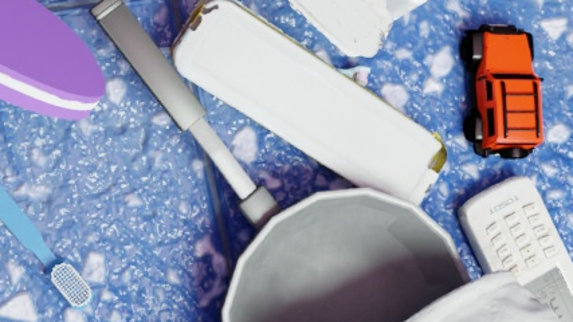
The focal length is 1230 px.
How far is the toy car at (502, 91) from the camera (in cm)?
89.3
